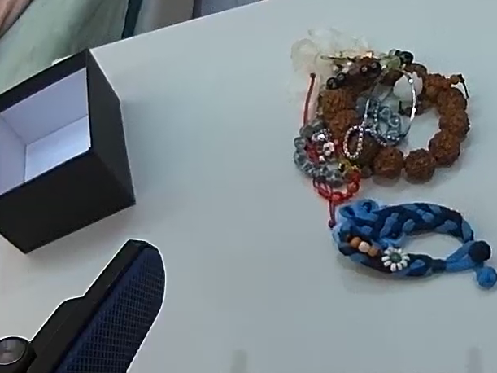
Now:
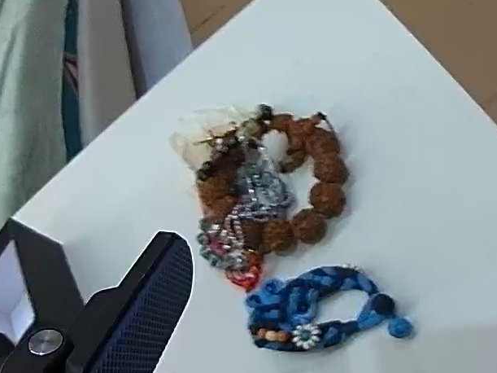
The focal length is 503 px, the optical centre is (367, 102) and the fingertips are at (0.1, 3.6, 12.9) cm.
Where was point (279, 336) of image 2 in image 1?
[370, 250]
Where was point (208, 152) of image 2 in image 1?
[332, 69]
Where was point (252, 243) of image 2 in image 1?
[363, 161]
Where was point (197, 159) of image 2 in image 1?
[321, 70]
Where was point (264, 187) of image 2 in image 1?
[382, 119]
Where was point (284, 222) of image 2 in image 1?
[400, 153]
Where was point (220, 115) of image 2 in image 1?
[352, 43]
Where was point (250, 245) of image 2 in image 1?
[360, 161]
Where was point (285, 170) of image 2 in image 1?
[404, 112]
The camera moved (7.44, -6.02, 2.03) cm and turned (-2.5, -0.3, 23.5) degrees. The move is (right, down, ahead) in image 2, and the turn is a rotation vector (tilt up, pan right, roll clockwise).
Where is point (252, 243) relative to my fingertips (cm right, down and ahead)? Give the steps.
Match in image 1: (363, 161)
Lens distortion: small
Without the rotation = (363, 161) rotated by (2.5, 0.3, -23.5) degrees = (385, 136)
Shift in x = 385 - 252 = 133 px
Pixels from centre = 385 - 367 = 18 px
Depth = (focal length * move right - pixels from centre * move ahead) / shift = (503 * 7.44 - 18 * 2.03) / 133 = (3742.32 - 36.54) / 133 = 3705.78 / 133 = 27.9 cm
Right of the camera ~ -6.7 cm
Down from the camera ~ 8.2 cm
Offset = (right, down, depth) - fingertips = (-6.7, 8.2, 27.9) - (0.1, 3.6, 12.9) = (-6.8, 4.6, 15.0) cm
Is that point where the fingertips would close? no
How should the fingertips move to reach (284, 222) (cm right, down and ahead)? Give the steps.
Match in image 1: (400, 153)
Lens distortion: small
Without the rotation = (400, 153) rotated by (2.5, 0.3, -23.5) degrees = (416, 114)
Shift in x = 416 - 284 = 132 px
Pixels from centre = 416 - 367 = 49 px
Depth = (focal length * move right - pixels from centre * move ahead) / shift = (503 * 7.44 - 49 * 2.03) / 132 = (3742.32 - 99.47) / 132 = 3642.85 / 132 = 27.6 cm
Right of the camera ~ -4.7 cm
Down from the camera ~ 6.8 cm
Offset = (right, down, depth) - fingertips = (-4.7, 6.8, 27.6) - (0.1, 3.6, 12.9) = (-4.8, 3.2, 14.7) cm
Is that point where the fingertips would close? no
